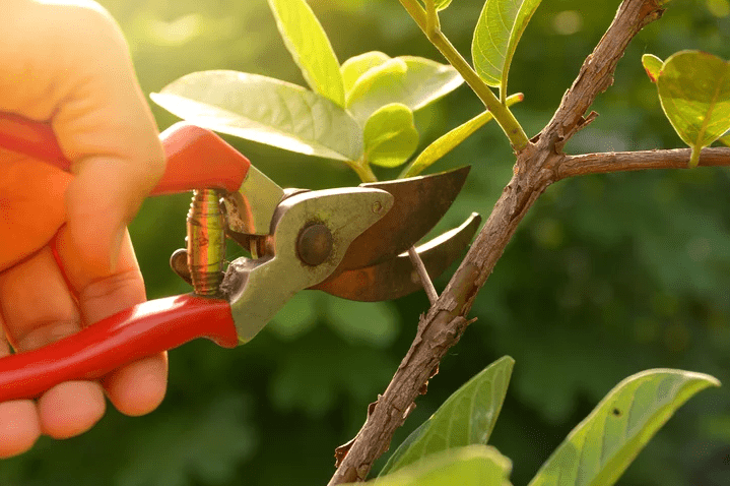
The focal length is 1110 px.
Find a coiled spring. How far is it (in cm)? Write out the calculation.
Position in the image: (206, 242)
Edges: (205, 189), (206, 295)
Size in pixels = √((206 − 205)² + (295 − 189)²) = 106 px
Physical size ≈ 3.0 cm
Distance = focal length × physical size ÷ size in pixels = 1110 × 3.0 ÷ 106 = 31.4 cm
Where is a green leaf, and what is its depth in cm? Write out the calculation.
Position in the image: (264, 112)
Edges: (152, 94), (361, 138)
Size in pixels = √((361 − 152)² + (138 − 94)²) = 214 px
Physical size ≈ 5.9 cm
Distance = focal length × physical size ÷ size in pixels = 1110 × 5.9 ÷ 214 = 30.6 cm
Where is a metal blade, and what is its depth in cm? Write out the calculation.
Position in the image: (401, 268)
Edges: (310, 287), (480, 222)
Size in pixels = √((480 − 310)² + (287 − 222)²) = 182 px
Physical size ≈ 5.7 cm
Distance = focal length × physical size ÷ size in pixels = 1110 × 5.7 ÷ 182 = 34.8 cm
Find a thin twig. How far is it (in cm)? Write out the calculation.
Position in the image: (422, 275)
Edges: (410, 247), (435, 301)
Size in pixels = √((435 − 410)² + (301 − 247)²) = 60 px
Physical size ≈ 1.7 cm
Distance = focal length × physical size ÷ size in pixels = 1110 × 1.7 ÷ 60 = 31.4 cm
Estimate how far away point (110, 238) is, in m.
0.272
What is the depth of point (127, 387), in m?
0.311
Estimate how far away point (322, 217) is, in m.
0.321
